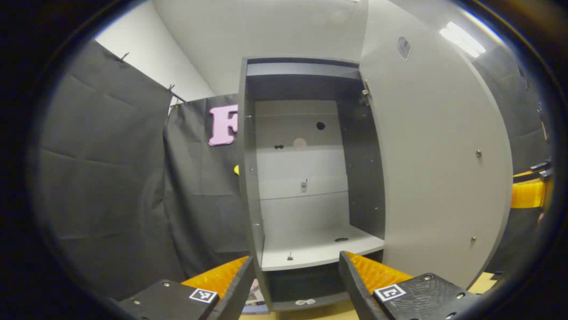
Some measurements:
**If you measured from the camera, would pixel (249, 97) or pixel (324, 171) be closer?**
Pixel (249, 97)

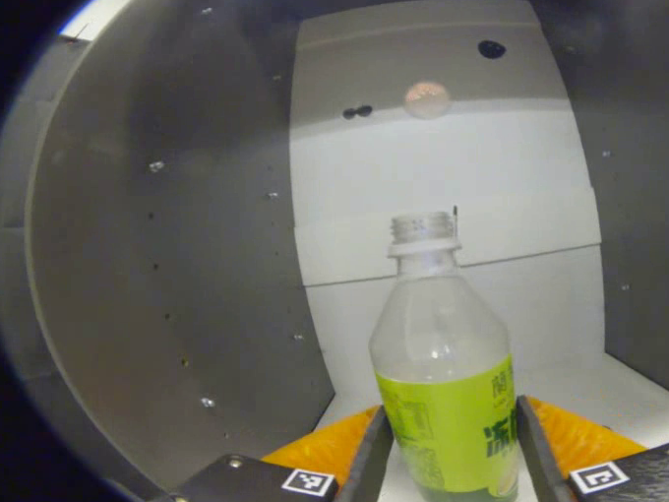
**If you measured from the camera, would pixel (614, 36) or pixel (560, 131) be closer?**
Pixel (614, 36)

